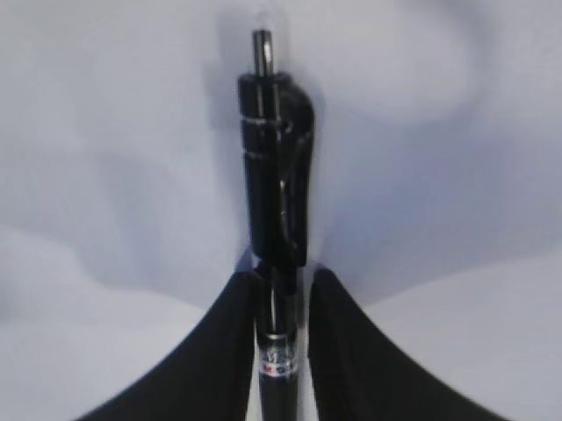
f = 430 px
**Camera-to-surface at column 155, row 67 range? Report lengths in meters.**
0.095 m or so.

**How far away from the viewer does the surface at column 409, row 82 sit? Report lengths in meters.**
It's 0.093 m away.

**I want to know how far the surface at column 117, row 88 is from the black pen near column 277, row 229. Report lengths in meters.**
Approximately 0.048 m.

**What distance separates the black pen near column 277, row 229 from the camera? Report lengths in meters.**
About 0.102 m.

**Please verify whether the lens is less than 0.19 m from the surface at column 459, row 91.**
yes

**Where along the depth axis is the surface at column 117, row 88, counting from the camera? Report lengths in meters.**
0.097 m or so.

